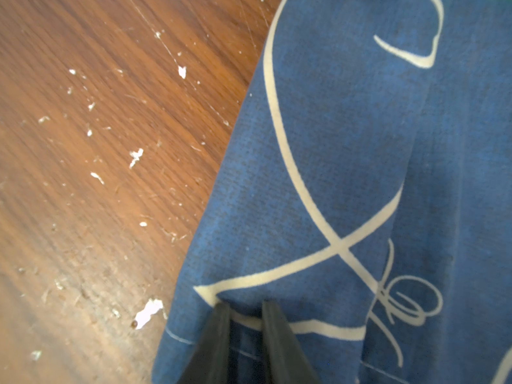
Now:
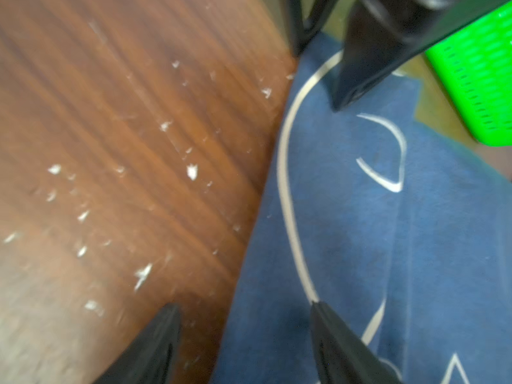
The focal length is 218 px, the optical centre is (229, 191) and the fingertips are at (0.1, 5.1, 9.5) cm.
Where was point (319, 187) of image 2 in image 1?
[318, 69]
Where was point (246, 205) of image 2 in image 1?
[237, 101]
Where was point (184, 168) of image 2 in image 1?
[175, 68]
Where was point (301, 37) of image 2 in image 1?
out of view
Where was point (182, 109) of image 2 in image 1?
[175, 19]
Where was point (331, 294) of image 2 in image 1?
[323, 180]
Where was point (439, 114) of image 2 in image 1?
out of view
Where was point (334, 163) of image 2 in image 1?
[343, 44]
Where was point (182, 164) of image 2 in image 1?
[174, 65]
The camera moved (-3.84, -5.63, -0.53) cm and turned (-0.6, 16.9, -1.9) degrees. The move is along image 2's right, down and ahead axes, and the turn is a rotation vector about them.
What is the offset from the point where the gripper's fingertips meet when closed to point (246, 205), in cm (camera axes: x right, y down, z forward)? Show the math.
Same point in image 1: (237, 101)
Lens distortion: small
With the camera's turn undone = (237, 101) rotated by (0.6, -16.9, 1.9) degrees = (175, 95)
Disparity in y = 95 − 205 = -110 px
Pixels from centre = 95 − 191 = -96 px
Depth = (focal length × move down − pixels from centre × move ahead) ÷ disparity = (218 × (-5.63) − (-96) × (-0.53)) ÷ (-110) = (-1227.34 − 50.88) ÷ (-110) = -1278.22 ÷ (-110) = 11.6 cm
Right of the camera = (x − centre x) × depth ÷ focal length = (246 − 229) × 11.6 ÷ 218 = 0.9 cm
Down from the camera = (y − centre y) × depth ÷ focal length = (205 − 191) × 11.6 ÷ 218 = 0.7 cm
Offset = (right, down, depth) − fingertips = (0.9, 0.7, 11.6) − (0.1, 5.1, 9.5) = (0.8, -4.4, 2.1) cm
Is that point where the fingertips would close? no
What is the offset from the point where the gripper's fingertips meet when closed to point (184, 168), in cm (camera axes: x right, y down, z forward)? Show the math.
Same point in image 1: (175, 68)
Lens distortion: small
With the camera's turn undone = (175, 68) rotated by (0.6, -16.9, 1.9) degrees = (103, 46)
Disparity in y = 46 − 168 = -122 px
Pixels from centre = 46 − 191 = -145 px
Depth = (focal length × move down − pixels from centre × move ahead) ÷ disparity = (218 × (-5.63) − (-145) × (-0.53)) ÷ (-122) = (-1227.34 − 76.85) ÷ (-122) = -1304.19 ÷ (-122) = 10.7 cm
Right of the camera = (x − centre x) × depth ÷ focal length = (184 − 229) × 10.7 ÷ 218 = -2.2 cm
Down from the camera = (y − centre y) × depth ÷ focal length = (168 − 191) × 10.7 ÷ 218 = -1.1 cm
Offset = (right, down, depth) − fingertips = (-2.2, -1.1, 10.7) − (0.1, 5.1, 9.5) = (-2.3, -6.2, 1.2) cm
Is that point where the fingertips would close? no
